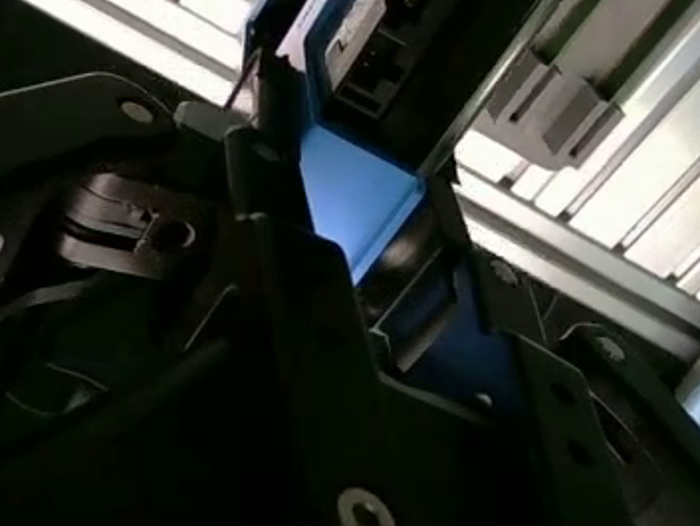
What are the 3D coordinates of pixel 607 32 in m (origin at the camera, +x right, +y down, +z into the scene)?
(0.120, -0.108, 0.372)

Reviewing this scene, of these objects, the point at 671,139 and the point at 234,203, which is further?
the point at 671,139

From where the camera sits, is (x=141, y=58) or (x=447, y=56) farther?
(x=141, y=58)

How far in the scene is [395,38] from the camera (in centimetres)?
13.0

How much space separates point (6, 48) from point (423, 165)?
48.66 inches

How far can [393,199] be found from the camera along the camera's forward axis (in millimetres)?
133

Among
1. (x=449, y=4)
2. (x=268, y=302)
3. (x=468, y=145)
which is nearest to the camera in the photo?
(x=268, y=302)

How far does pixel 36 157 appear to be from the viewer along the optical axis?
89mm

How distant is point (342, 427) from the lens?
0.245ft

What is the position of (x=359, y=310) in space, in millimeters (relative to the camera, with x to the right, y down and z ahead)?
(1, 5, 92)

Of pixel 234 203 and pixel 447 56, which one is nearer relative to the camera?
pixel 234 203

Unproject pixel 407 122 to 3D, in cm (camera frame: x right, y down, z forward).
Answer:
(1.0, -2.4, 13.4)

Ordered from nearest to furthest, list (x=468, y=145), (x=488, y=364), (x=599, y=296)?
(x=488, y=364)
(x=468, y=145)
(x=599, y=296)

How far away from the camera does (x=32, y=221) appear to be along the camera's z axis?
0.313 ft

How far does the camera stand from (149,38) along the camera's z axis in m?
0.370

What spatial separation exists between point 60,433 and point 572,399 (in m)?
0.062

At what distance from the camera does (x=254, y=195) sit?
4.07 inches

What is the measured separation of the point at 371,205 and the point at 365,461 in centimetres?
6.7

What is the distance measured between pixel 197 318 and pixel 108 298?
1.5cm

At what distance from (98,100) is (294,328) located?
1.81 inches

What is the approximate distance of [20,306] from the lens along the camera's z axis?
0.304 feet

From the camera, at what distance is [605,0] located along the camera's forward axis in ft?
1.182
